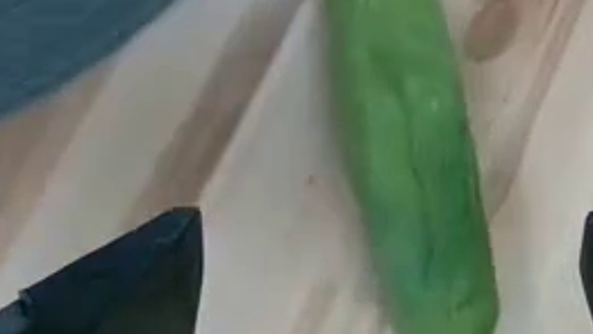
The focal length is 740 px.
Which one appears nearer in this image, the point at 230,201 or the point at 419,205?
the point at 419,205

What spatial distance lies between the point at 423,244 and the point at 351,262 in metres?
0.04

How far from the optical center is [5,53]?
226 millimetres

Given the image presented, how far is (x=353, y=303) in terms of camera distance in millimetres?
255

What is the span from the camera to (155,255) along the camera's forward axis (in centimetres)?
8.8

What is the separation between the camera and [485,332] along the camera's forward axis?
0.23m

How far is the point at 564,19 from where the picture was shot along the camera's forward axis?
265 millimetres

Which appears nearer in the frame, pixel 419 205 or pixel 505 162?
pixel 419 205

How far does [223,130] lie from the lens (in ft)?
0.79

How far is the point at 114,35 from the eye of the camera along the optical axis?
0.762 feet

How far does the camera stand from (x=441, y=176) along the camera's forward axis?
0.724ft

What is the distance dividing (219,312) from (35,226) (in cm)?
6.4

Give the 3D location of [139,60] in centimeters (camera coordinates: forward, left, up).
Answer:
(23.5, 4.9, 3.4)

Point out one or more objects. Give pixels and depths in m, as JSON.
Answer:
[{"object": "long green cucumber", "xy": [407, 128], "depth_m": 0.219}]

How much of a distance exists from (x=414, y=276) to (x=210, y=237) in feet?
0.22

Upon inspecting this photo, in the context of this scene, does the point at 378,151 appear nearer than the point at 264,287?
Yes

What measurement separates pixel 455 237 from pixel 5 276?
5.41 inches

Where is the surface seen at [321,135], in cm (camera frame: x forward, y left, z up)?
(24.9, -0.9, 1.1)
